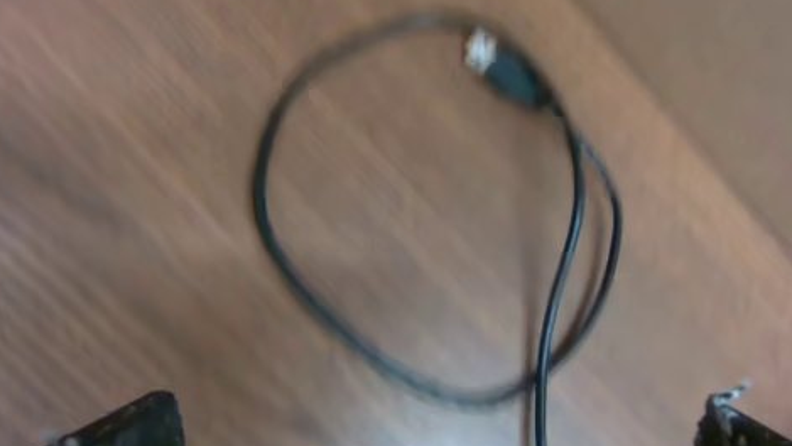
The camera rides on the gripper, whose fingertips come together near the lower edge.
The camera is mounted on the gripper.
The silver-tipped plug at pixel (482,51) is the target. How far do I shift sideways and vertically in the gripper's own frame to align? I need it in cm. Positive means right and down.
[+1.9, -3.1]
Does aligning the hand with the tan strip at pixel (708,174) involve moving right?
Yes
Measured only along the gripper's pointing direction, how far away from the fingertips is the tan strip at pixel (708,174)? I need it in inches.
9.3
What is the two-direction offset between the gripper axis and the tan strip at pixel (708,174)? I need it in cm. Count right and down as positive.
[+15.5, +4.0]
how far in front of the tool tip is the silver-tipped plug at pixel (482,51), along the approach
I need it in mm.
227
